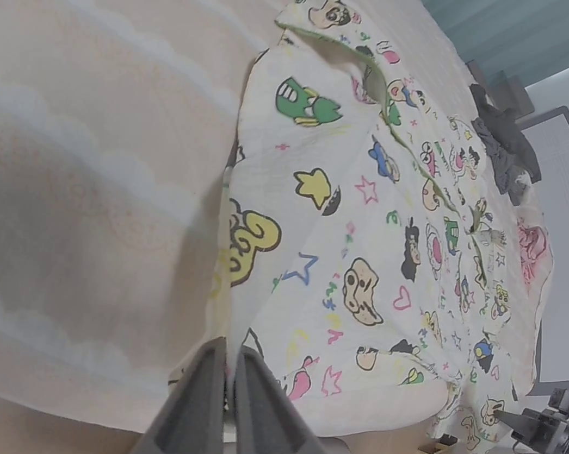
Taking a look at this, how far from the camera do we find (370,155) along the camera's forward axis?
23.0 centimetres

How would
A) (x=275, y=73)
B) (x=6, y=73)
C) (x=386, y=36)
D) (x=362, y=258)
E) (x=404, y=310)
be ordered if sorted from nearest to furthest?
1. (x=6, y=73)
2. (x=275, y=73)
3. (x=362, y=258)
4. (x=404, y=310)
5. (x=386, y=36)

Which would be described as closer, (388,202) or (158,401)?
(158,401)

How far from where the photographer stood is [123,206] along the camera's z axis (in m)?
0.11

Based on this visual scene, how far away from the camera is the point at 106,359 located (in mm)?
99

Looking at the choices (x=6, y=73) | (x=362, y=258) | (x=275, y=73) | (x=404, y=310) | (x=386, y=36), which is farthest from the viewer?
(x=386, y=36)

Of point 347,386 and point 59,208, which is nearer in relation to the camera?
point 59,208

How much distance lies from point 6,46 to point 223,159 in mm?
129

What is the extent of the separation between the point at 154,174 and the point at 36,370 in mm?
104

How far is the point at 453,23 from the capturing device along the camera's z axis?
1.27m

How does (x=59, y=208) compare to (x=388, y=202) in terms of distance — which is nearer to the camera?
(x=59, y=208)

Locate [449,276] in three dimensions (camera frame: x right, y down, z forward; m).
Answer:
(0.200, 0.061, 0.326)

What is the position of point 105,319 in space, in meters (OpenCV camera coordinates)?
(-0.071, 0.040, 0.098)

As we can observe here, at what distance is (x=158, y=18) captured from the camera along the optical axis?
13.6 cm

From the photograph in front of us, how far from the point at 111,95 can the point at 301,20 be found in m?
0.21

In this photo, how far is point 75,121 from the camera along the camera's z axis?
0.319 ft

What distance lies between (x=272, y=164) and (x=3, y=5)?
0.568ft

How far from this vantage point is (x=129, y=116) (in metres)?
0.12

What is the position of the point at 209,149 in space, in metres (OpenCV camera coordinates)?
(-0.039, -0.041, 0.142)

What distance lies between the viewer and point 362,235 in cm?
21.1

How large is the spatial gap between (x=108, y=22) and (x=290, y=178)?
137mm

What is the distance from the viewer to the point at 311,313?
160 millimetres

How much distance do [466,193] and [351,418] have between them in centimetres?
40.2
